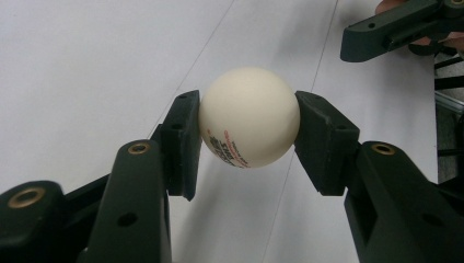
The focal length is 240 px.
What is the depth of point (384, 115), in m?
0.192
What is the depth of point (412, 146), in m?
0.184
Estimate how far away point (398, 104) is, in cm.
20.0
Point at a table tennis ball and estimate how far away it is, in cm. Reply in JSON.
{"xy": [248, 115], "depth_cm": 7.2}
